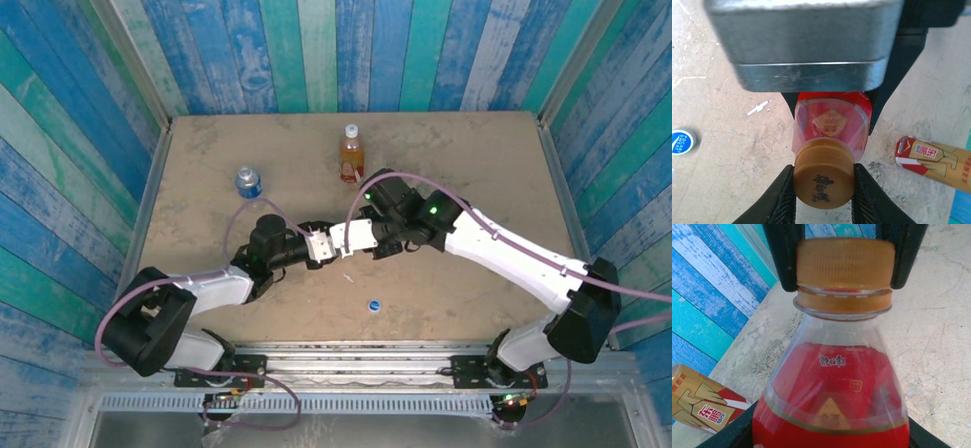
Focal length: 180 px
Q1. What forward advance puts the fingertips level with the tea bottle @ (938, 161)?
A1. 0.159 m.

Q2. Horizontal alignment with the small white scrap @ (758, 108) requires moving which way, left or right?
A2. Left.

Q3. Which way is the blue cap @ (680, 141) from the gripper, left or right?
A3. Left.

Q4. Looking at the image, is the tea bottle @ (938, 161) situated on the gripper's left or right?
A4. Right.

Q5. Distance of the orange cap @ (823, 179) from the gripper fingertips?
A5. 0.015 m.

